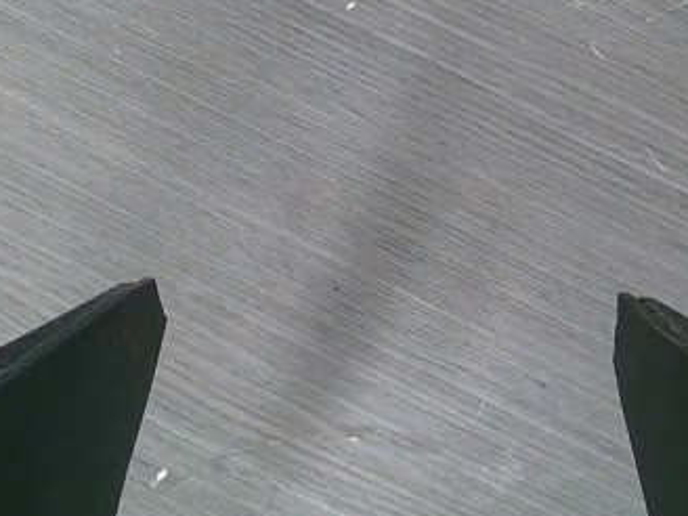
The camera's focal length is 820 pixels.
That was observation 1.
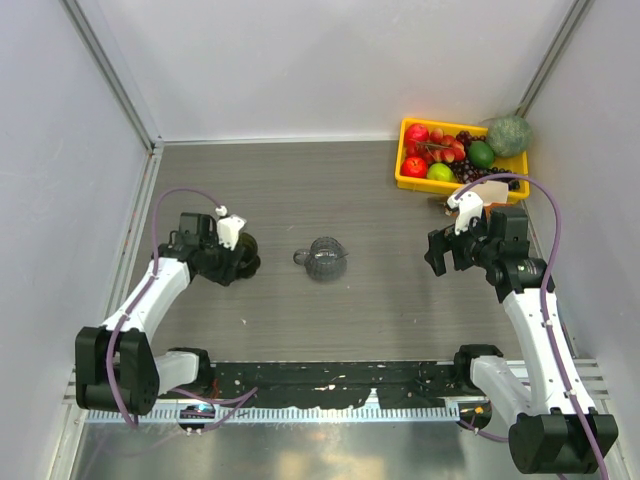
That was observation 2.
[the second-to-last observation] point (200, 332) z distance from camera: 0.318 m
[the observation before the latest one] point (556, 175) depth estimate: 0.308 m
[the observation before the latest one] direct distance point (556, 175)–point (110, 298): 0.210 m
